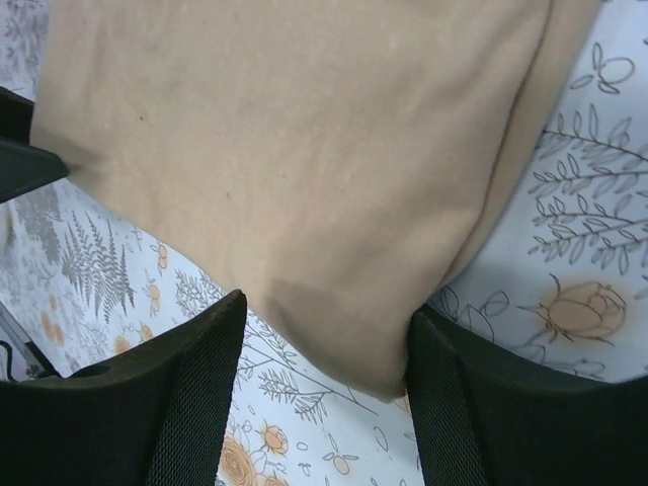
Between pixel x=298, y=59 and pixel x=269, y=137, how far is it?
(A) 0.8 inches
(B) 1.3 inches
(B)

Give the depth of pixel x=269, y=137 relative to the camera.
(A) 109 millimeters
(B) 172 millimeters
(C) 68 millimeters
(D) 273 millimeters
(B)

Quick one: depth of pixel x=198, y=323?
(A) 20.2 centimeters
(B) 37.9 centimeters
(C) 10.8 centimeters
(C)

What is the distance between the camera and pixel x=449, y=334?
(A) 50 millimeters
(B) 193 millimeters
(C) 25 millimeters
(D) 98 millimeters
(D)

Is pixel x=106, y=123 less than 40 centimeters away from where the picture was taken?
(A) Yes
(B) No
(A)

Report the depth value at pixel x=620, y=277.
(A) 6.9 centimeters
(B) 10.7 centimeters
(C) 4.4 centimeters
(B)

